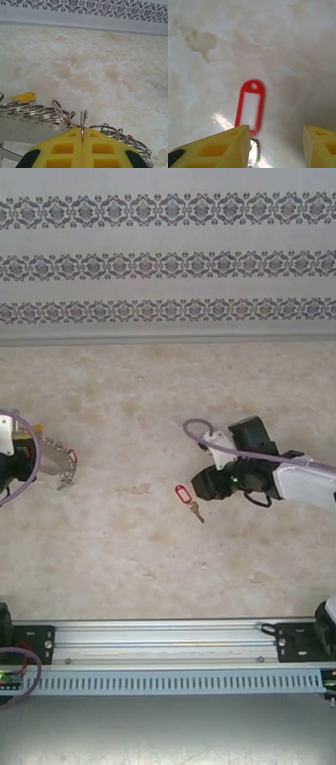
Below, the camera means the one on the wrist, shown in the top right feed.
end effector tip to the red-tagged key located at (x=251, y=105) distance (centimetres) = 5.0
